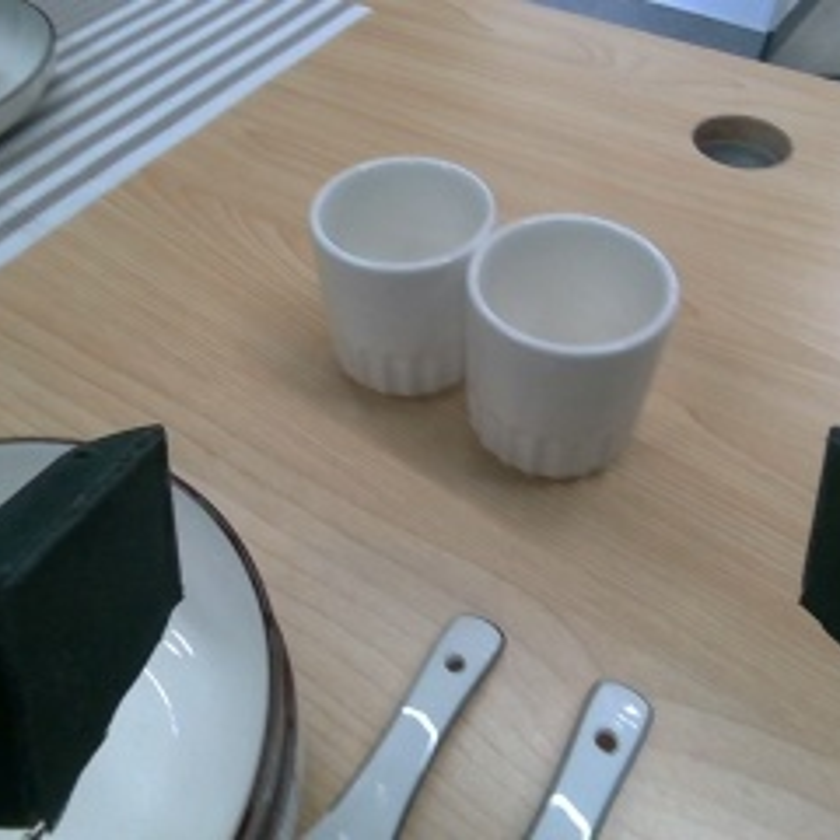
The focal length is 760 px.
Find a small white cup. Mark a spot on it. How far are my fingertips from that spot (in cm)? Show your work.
Where the fingertips would meet: pixel (481, 462), depth ≈ 11.2 cm
Small white cup: pixel (404, 208), depth ≈ 28.2 cm
Forward = object depth − fingertip depth = 28.2 − 11.2 = 17.0 cm
Right of the fingertips ≈ -1.5 cm
Down from the fingertips ≈ -8.4 cm
Distance = √(forward² + right² + down²) = √(17.0² + (-1.5)² + (-8.4)²) = 19.0 cm
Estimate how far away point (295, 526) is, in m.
0.259
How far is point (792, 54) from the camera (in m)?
1.633
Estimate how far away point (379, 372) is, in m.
0.278
